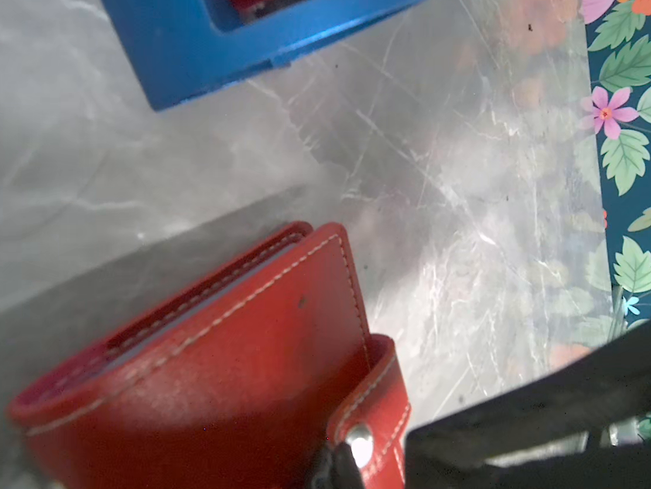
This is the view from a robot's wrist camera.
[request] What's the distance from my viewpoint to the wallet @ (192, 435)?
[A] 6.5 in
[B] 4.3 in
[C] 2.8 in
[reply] C
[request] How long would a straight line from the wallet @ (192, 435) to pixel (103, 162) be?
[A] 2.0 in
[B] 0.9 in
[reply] A
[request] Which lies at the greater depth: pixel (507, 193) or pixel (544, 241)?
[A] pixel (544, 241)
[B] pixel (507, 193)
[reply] A
